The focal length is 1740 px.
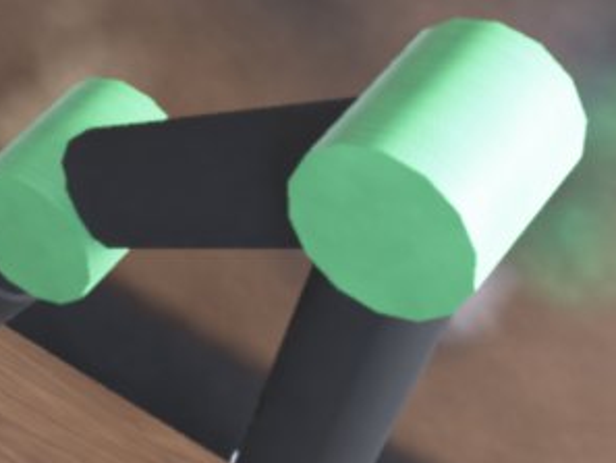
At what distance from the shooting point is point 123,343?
1.549 m

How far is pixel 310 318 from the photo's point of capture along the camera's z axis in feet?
2.467

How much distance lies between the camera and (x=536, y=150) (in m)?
0.676

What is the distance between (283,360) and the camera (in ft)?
2.593

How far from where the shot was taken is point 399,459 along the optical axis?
1.445m

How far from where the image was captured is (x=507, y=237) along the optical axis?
2.197ft

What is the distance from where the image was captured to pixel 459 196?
64.1 centimetres

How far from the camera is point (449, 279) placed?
2.173ft
